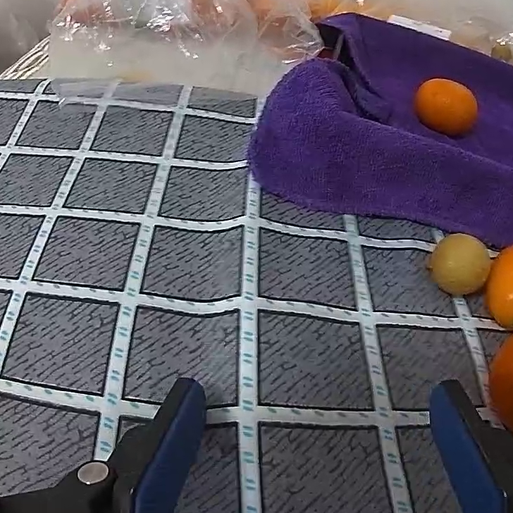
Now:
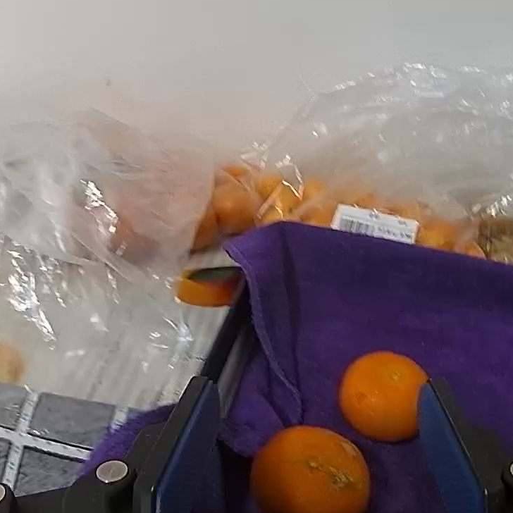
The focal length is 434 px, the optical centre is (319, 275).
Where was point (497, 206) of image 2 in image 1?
[505, 39]
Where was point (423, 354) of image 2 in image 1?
hidden
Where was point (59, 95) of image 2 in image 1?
out of view
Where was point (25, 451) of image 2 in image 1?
[185, 117]
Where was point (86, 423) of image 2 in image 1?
[234, 103]
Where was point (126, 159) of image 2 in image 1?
out of view
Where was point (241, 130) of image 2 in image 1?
out of view
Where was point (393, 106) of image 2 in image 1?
out of view
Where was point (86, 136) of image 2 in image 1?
out of view
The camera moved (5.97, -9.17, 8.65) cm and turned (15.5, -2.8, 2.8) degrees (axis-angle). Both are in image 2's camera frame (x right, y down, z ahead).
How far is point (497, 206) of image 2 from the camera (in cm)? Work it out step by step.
In image 1: (505, 39)
Lens distortion: too large to triangulate
Depth by eye: about 32.6 cm
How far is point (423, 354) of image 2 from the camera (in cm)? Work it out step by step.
In image 1: hidden, so can't triangulate
Depth by eye: about 22.5 cm
